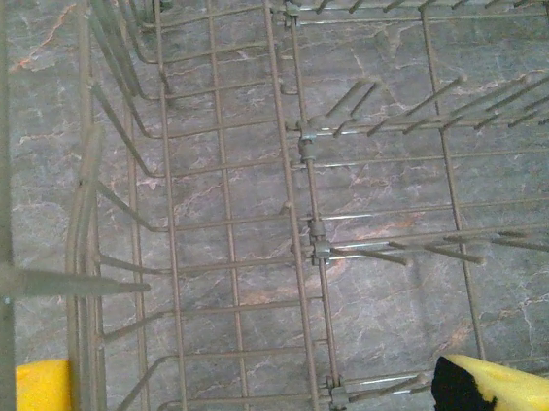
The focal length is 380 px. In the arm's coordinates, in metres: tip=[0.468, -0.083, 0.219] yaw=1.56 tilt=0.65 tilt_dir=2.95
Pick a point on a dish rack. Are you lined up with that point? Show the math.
Dish rack: at (319, 196)
Spot straight below the gripper: (222, 327)
Offset right in the picture ~ 0.079 m
Offset up in the picture ~ 0.104 m
Picture right, in the arm's axes = (cos(yaw), sin(yaw)) = (cos(1.56), sin(1.56)) = (0.011, 1.000)
Picture up, in the arm's axes = (-sin(yaw), cos(yaw)) = (-1.000, 0.011)
Move = offset right * picture right + offset up * picture up = 0.079 * (0.011, 1.000) + 0.104 * (-1.000, 0.011) = (-0.103, 0.080) m
Target = tip + move = (0.468, -0.083) + (-0.103, 0.080) = (0.365, -0.003) m
Length of the move = sqrt((-0.103)**2 + 0.080**2) = 0.130 m
Lined up (within 0.02 m)? 0.130 >= 0.02, so no
